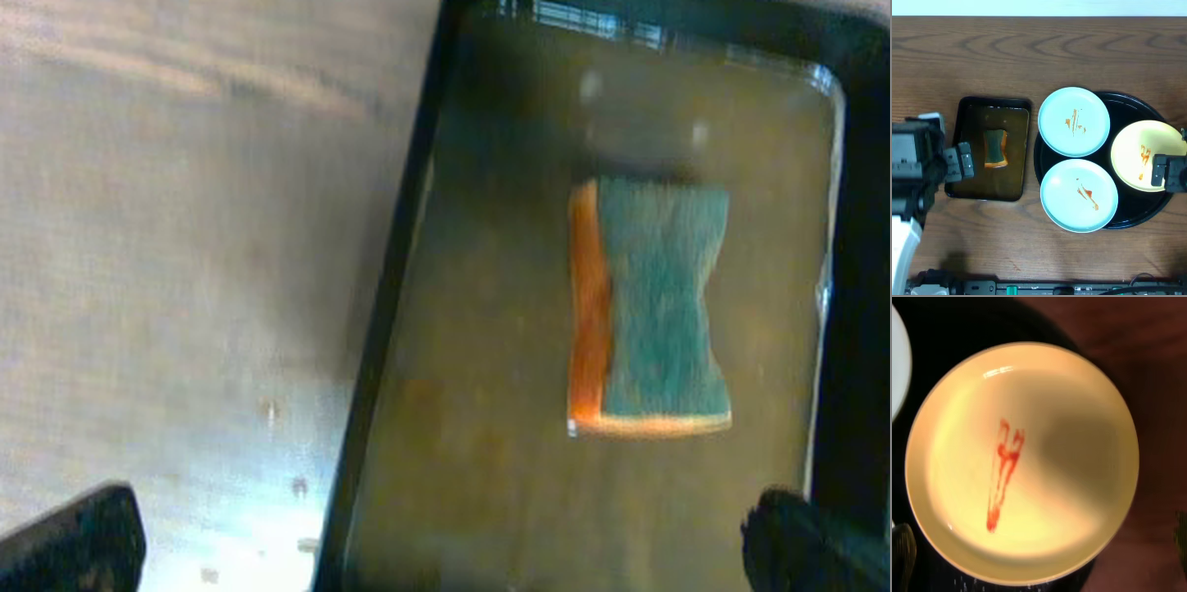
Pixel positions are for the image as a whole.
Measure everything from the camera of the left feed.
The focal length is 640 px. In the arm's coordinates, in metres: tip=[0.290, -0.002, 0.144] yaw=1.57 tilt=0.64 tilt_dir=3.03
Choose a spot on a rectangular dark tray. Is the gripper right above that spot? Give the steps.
Rectangular dark tray: at (402, 333)
Spot straight below the gripper: (408, 455)
Gap right in the image ≈ -0.003 m
Gap up in the image ≈ 0.047 m
Image right, in the arm's axes = (cos(yaw), sin(yaw)) = (cos(1.57), sin(1.57)) = (0.001, 1.000)
Image up, in the arm's axes = (-sin(yaw), cos(yaw)) = (-1.000, 0.001)
Move = gap right × image right + gap up × image up = -0.003 × (0.001, 1.000) + 0.047 × (-1.000, 0.001) = (-0.047, -0.003) m
Goal = tip + move = (0.290, -0.002) + (-0.047, -0.003) = (0.243, -0.005) m
Length of the move = √((-0.047)² + (-0.003)²) = 0.047 m
Lined up (within 0.02 m)? 0.047 ≥ 0.02, so no
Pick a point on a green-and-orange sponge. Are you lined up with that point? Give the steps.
Green-and-orange sponge: at (650, 305)
Spot straight below the gripper: (408, 455)
Gap right in the image ≈ 0.085 m
Gap up in the image ≈ 0.055 m
Image right, in the arm's axes = (cos(yaw), sin(yaw)) = (cos(1.57), sin(1.57)) = (0.001, 1.000)
Image up, in the arm's axes = (-sin(yaw), cos(yaw)) = (-1.000, 0.001)
Move = gap right × image right + gap up × image up = 0.085 × (0.001, 1.000) + 0.055 × (-1.000, 0.001) = (-0.055, 0.085) m
Goal = tip + move = (0.290, -0.002) + (-0.055, 0.085) = (0.235, 0.083) m
Length of the move = √((-0.055)² + 0.085²) = 0.101 m
Lined up (within 0.02 m)? 0.101 ≥ 0.02, so no
